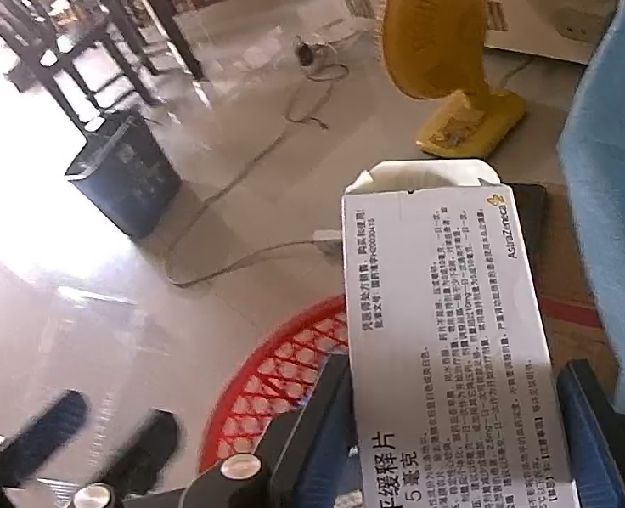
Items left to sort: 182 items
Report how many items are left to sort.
There are 182 items left to sort.

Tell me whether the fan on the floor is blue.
No, the fan is yellow.

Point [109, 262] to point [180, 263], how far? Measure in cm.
36.2

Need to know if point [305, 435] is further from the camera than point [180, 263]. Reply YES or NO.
NO

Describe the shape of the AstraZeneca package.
A flat rectangular box

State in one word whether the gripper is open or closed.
Open

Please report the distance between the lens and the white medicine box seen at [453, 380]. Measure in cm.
11.2

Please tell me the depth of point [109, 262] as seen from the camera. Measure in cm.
161.7

